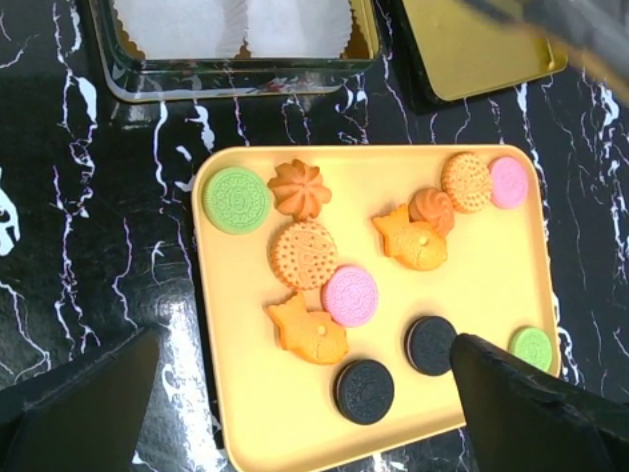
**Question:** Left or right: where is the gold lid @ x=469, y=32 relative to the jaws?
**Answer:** right

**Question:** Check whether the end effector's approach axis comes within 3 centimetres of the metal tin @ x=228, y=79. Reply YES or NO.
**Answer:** NO

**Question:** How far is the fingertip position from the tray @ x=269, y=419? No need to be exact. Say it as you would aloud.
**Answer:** twenty-one centimetres

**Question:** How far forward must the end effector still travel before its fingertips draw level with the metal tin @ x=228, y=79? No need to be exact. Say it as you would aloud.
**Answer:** twenty-one centimetres

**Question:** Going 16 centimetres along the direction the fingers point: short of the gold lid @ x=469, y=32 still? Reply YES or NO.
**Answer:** YES

